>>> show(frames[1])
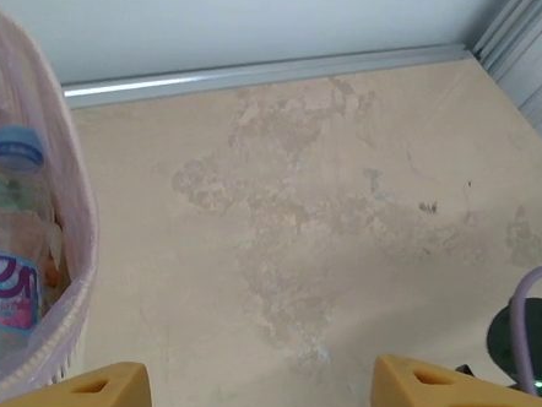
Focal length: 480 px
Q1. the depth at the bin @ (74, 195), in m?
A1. 0.234

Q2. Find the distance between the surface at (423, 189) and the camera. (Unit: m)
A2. 0.708

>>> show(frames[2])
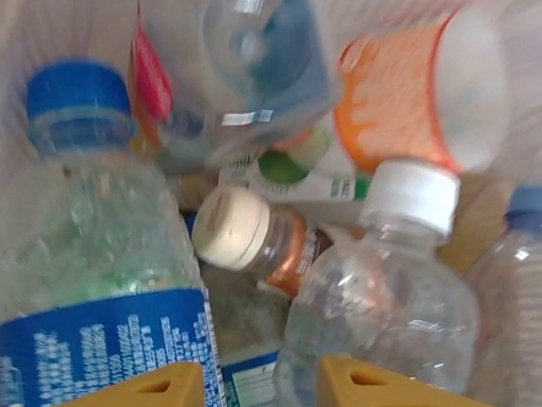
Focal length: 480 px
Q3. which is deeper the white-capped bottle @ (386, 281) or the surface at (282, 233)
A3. surface at (282, 233)

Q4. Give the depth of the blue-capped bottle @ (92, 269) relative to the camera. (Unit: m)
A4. 0.111

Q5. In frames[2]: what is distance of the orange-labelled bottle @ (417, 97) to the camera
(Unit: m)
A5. 0.167

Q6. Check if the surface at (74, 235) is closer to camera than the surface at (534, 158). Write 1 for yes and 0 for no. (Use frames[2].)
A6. 1

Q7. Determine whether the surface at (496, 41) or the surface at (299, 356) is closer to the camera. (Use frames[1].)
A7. surface at (299, 356)

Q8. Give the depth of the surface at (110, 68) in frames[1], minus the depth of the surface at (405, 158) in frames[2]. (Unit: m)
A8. 0.543

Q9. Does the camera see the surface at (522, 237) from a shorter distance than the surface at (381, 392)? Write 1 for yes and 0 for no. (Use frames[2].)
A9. 0

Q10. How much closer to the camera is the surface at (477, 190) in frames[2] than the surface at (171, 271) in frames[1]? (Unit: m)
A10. 0.264

